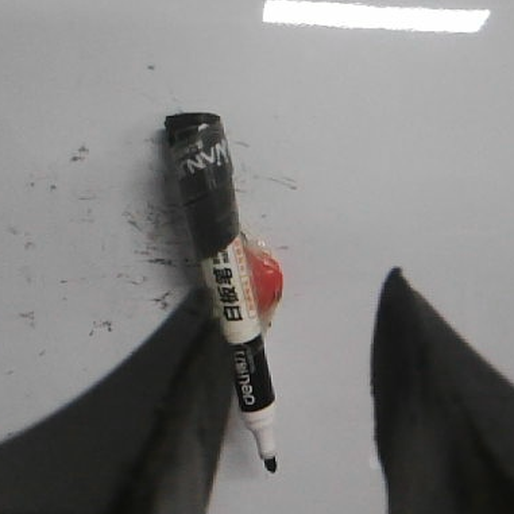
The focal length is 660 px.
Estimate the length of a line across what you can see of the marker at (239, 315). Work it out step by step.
Real span ≈ 14.0 cm
Endpoints: (190, 113), (276, 462)
Span in the image = √((276 - 190)² + (462 - 113)²) = 359 px
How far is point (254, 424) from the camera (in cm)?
25.0
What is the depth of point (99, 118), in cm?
24.2
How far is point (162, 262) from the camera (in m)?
0.26
